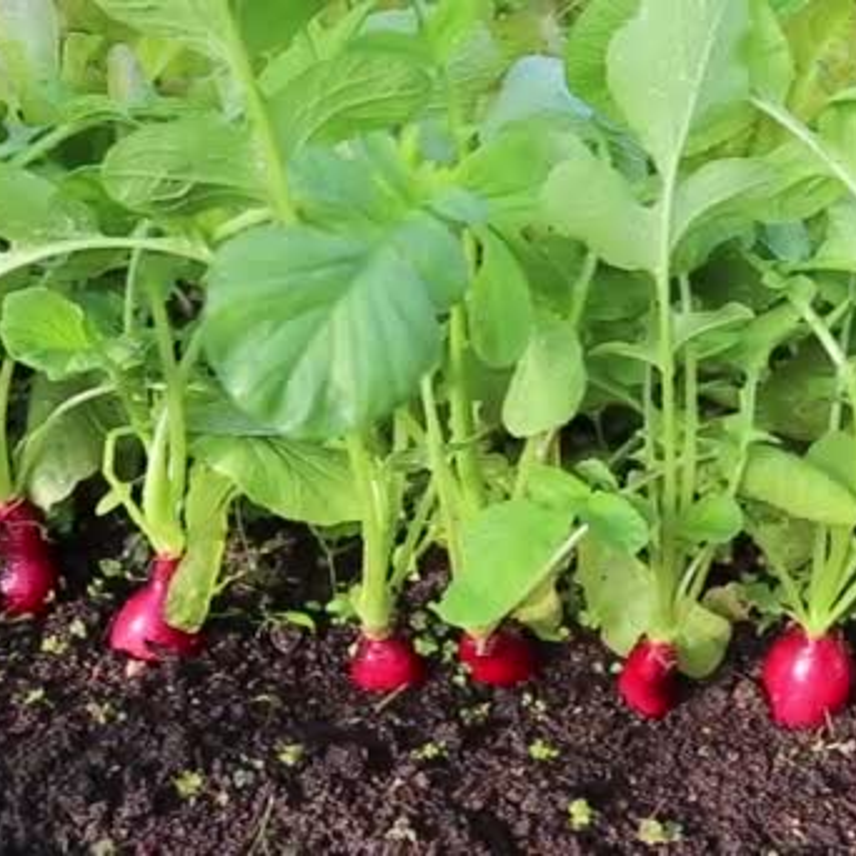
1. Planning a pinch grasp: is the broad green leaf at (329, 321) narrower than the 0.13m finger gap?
Yes.
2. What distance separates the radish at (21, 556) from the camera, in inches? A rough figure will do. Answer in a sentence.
The depth of the radish at (21, 556) is 34in.
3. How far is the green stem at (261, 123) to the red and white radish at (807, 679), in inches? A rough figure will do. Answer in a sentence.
The green stem at (261, 123) and the red and white radish at (807, 679) sit about 11in from each other.
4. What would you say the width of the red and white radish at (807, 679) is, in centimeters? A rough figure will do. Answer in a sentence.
The real-world width of the red and white radish at (807, 679) is close to 3cm.
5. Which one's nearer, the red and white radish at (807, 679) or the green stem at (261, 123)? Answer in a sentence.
Of the green stem at (261, 123) and the red and white radish at (807, 679), the one nearer the lens is the green stem.
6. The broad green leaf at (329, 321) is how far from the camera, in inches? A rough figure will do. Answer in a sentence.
Seen from the camera, the broad green leaf at (329, 321) lies at a depth of 24in.
